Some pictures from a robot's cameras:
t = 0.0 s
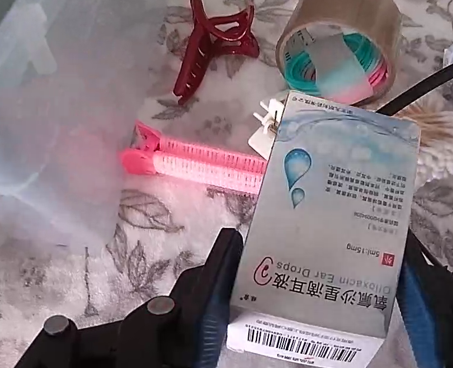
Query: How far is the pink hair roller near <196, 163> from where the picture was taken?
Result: 22.1 centimetres.
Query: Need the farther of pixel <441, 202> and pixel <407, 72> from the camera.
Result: Pixel <407, 72>.
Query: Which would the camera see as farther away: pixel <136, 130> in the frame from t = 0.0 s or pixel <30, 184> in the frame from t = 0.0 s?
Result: Pixel <136, 130> in the frame from t = 0.0 s.
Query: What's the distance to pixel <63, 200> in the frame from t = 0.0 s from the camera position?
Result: 16.7 centimetres.
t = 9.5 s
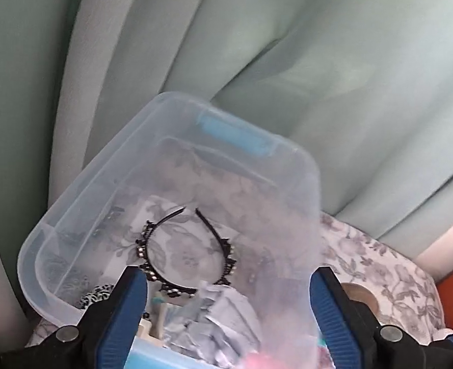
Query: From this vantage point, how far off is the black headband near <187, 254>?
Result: 41.2 centimetres.
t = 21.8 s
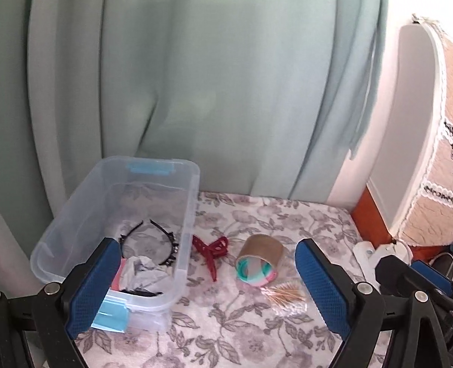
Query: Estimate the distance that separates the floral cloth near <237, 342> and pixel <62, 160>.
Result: 44.0 centimetres.
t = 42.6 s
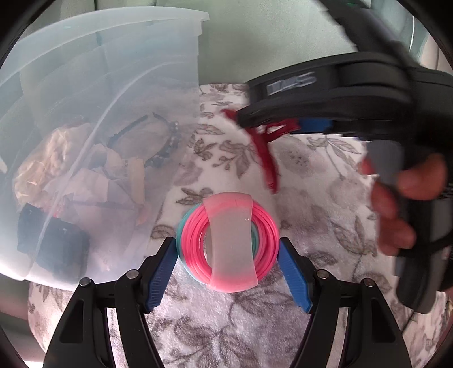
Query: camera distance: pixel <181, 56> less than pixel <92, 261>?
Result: Nope.
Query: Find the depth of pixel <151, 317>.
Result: 10.4 centimetres.
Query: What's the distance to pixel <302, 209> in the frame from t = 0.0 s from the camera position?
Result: 10.1 centimetres.
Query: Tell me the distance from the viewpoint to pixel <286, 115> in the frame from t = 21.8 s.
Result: 45.5 centimetres.
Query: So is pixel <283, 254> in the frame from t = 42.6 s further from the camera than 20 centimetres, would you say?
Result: Nope.
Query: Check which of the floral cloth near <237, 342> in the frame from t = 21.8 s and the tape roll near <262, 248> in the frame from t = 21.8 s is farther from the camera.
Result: The tape roll.
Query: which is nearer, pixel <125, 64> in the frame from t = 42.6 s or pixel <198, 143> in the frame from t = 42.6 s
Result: Pixel <125, 64> in the frame from t = 42.6 s.
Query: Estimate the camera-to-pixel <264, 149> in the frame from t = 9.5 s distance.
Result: 39.8 centimetres.
